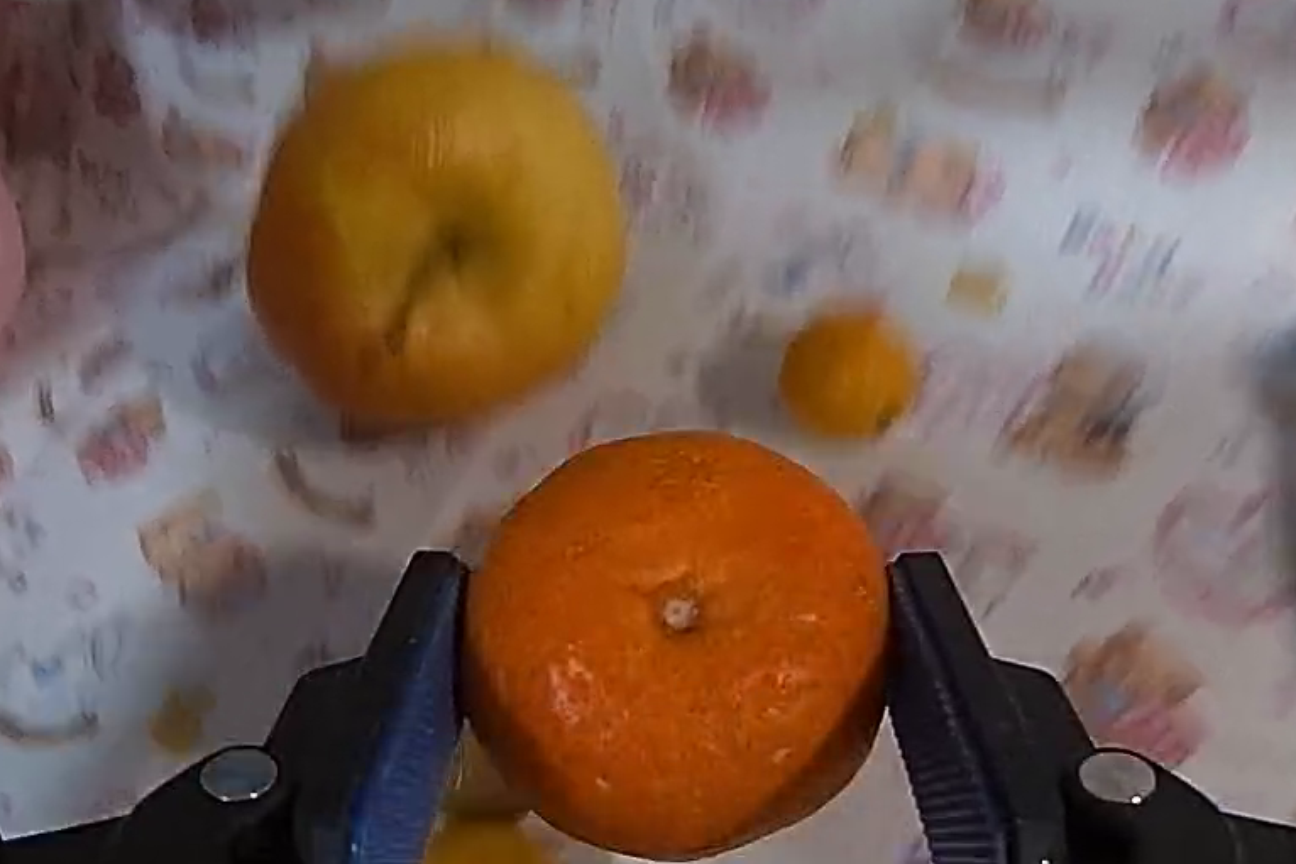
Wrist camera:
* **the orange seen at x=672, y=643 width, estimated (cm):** 4.5
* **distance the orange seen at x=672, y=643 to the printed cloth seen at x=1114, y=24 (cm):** 19.1
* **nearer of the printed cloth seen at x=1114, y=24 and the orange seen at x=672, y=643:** orange
